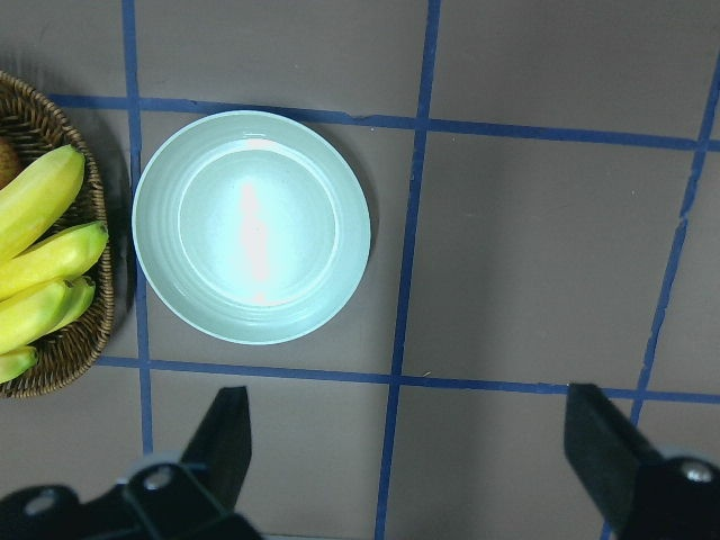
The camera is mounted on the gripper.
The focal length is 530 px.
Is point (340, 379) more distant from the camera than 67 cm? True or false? False
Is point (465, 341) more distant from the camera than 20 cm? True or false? True
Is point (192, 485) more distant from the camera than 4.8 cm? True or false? True
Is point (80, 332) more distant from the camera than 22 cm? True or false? True
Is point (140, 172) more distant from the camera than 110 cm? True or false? False
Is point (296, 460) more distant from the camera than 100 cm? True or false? False
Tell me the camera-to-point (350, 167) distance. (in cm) The camera is 44.7 cm from point (350, 167).
